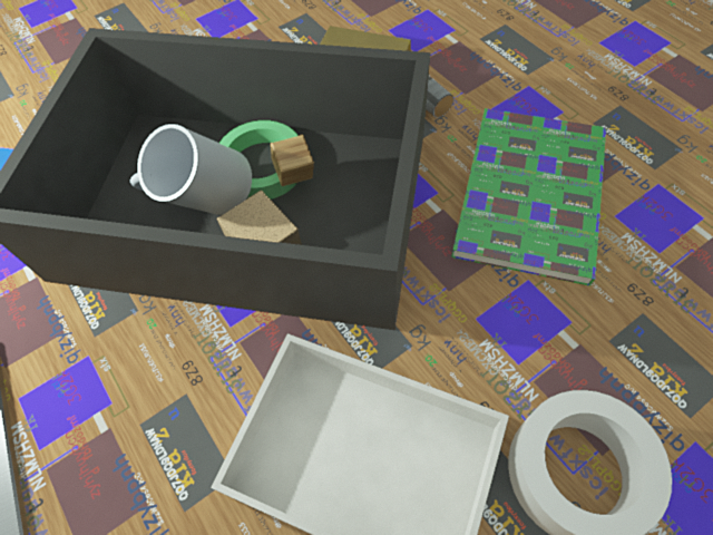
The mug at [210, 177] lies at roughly 53cm from the camera.
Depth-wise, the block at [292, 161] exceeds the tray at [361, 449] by 9cm.
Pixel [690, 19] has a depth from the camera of 74cm.
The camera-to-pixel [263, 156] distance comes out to 65cm.
